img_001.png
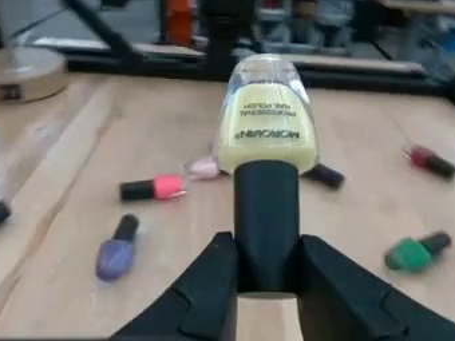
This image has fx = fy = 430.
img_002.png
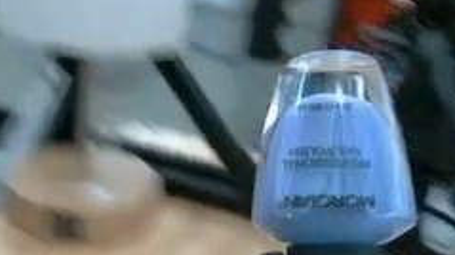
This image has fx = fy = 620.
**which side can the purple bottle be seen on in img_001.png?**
left

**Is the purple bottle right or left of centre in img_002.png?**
right

